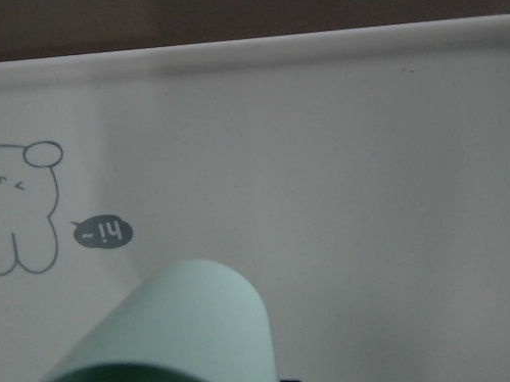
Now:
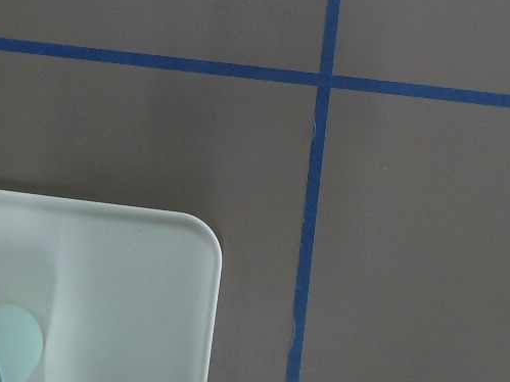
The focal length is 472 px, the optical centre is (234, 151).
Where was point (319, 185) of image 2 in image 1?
out of view
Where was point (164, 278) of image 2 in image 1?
[469, 146]
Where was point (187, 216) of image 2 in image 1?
[501, 22]
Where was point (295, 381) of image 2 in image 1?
out of view
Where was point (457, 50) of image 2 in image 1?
out of view
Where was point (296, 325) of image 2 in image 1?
out of view
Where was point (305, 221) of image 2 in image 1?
out of view
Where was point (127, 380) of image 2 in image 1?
[431, 324]
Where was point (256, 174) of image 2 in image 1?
out of view
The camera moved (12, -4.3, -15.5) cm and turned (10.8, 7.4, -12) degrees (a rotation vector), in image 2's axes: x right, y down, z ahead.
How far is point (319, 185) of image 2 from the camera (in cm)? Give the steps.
Match in image 1: out of view, so can't triangulate
Depth ≈ 36.4 cm
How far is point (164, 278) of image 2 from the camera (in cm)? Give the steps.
Match in image 1: (469, 146)
Lens distortion: small
Without the rotation = (469, 146) rotated by (-10.8, -7.4, 12) degrees = (389, 275)
Shift in x = 389 - 164 = 225 px
Pixels from centre = 389 - 234 = 155 px
Depth = (focal length · move right - pixels from centre · move ahead) / shift = (472 · 12 - 155 · (-15.5)) / 225 = (5664 - (-2402.5)) / 225 = 8066.5 / 225 = 35.9 cm
